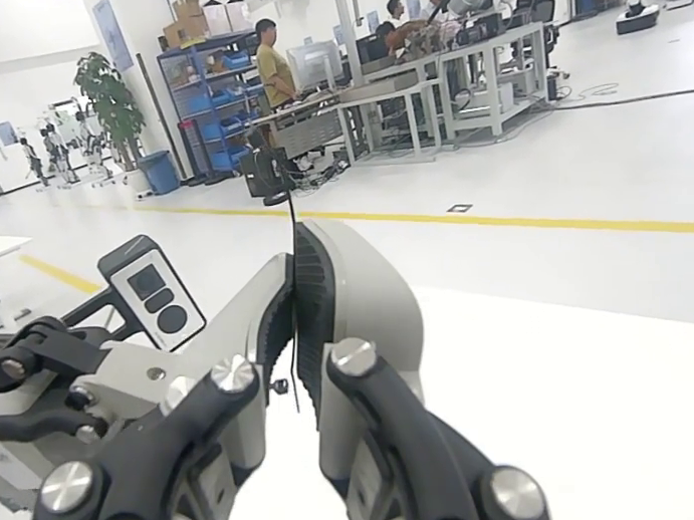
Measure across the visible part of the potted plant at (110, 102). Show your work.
True span: about 128.3 cm
Edge pixels: (86, 56), (139, 154)
Apparent span = sqrt((139 - 86)^2 + (154 - 56)^2) = 111 px
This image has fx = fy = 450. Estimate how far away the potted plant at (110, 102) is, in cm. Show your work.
Depth = focal length * true span / apparent span = 450 * 128.3 / 111 = 520.1 cm
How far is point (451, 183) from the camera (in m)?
3.221
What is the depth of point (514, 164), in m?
3.189
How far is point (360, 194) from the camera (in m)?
3.587
